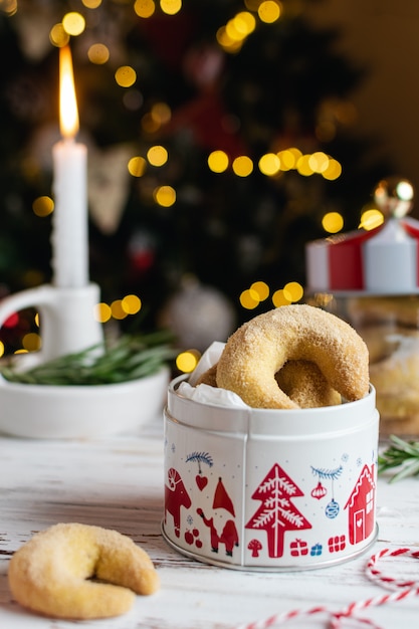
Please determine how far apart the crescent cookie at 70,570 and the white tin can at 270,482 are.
Around 3.8 inches, point to point.

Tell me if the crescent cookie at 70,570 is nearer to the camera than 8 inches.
no

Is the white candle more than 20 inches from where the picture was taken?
yes

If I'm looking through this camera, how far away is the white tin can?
19.5 inches.

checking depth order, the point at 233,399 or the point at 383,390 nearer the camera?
Going with the point at 233,399.

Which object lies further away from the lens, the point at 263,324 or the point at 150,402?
The point at 150,402 is more distant.

